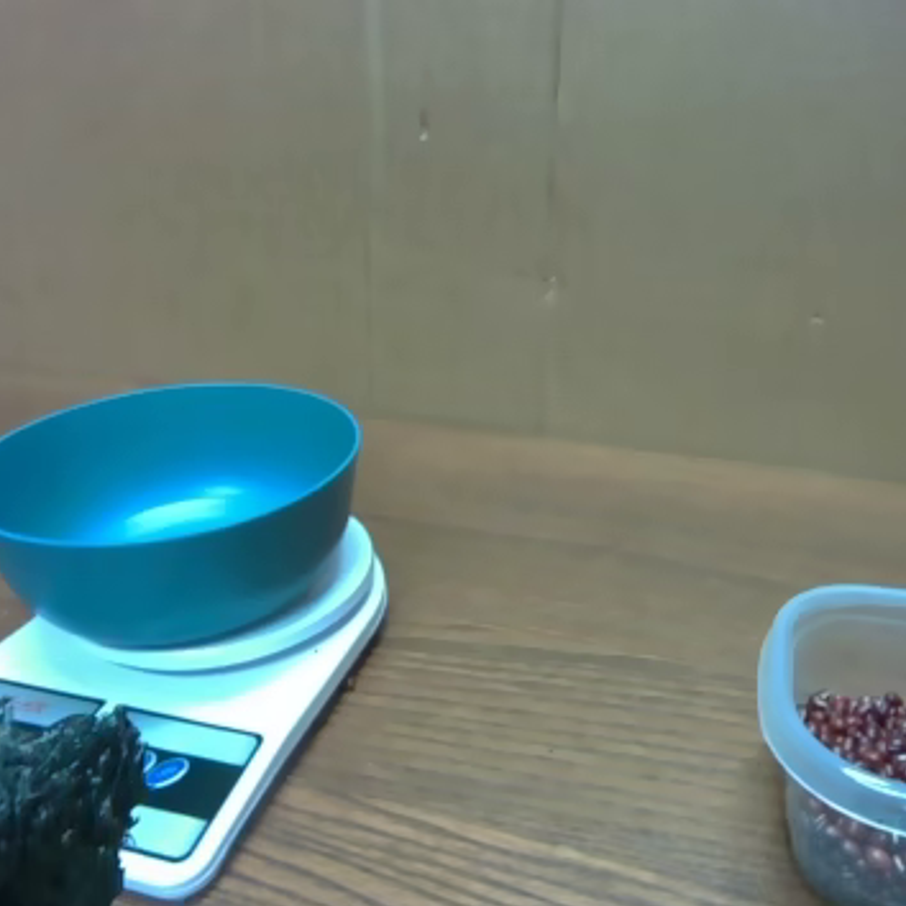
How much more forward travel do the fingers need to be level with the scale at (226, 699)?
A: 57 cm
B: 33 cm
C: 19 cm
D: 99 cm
C
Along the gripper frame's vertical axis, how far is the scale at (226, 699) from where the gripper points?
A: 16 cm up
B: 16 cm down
B
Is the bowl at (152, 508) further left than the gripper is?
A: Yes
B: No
A
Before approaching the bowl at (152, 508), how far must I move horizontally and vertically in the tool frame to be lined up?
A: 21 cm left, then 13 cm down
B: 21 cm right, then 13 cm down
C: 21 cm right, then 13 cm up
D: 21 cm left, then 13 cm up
A
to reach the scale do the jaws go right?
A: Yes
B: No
B
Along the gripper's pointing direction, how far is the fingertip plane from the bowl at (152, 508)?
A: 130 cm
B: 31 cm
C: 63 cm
B
